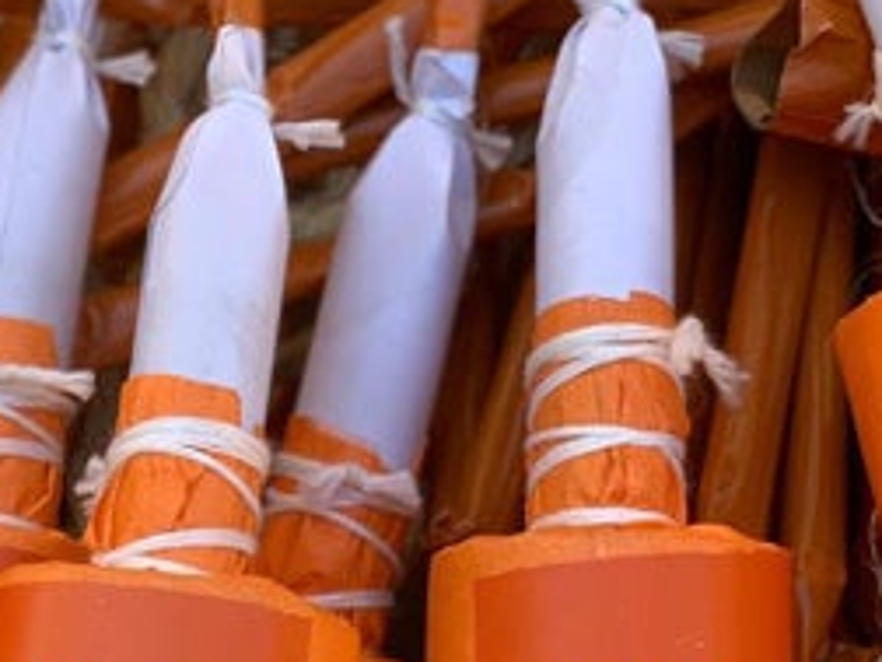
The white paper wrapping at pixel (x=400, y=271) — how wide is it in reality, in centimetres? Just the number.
1.8
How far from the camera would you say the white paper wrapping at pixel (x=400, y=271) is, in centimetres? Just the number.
54.6
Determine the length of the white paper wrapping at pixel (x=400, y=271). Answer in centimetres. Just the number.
5.6
